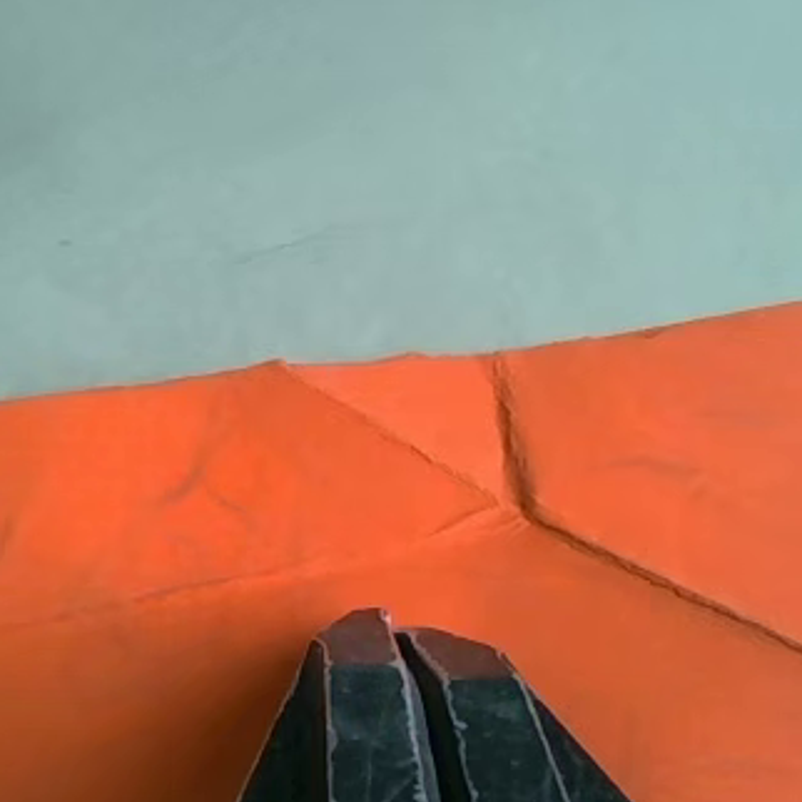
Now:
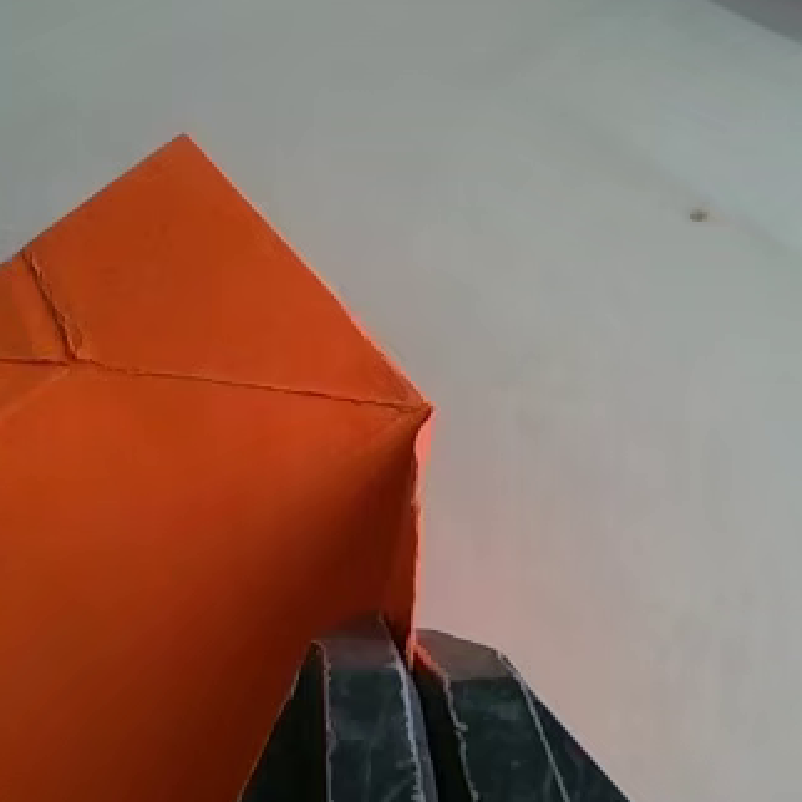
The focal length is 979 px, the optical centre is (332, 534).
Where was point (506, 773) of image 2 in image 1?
on the gripper
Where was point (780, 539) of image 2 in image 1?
out of view
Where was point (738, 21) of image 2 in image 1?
out of view
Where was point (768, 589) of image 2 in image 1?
out of view
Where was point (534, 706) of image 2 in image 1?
on the gripper
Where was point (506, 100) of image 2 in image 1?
out of view
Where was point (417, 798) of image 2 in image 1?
on the gripper
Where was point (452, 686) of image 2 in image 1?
on the gripper
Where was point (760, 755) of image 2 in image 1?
out of view
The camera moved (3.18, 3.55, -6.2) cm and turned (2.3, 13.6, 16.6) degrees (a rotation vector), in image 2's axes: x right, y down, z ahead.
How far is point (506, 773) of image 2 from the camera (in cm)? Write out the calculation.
Match in image 1: it moves with the camera, so can't triangulate
Depth ≈ 6.9 cm
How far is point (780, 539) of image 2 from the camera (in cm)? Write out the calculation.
Match in image 1: out of view, so can't triangulate
Depth ≈ 14.8 cm
